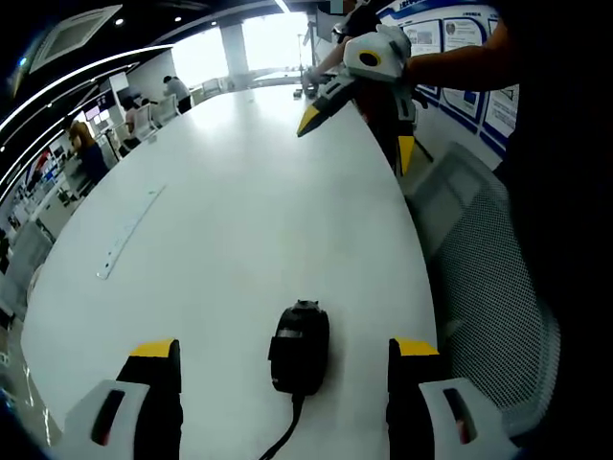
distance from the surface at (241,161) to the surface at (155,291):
36 centimeters
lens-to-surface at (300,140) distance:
53 centimeters
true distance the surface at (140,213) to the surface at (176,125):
86 centimeters
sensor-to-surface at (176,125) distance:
89 centimeters
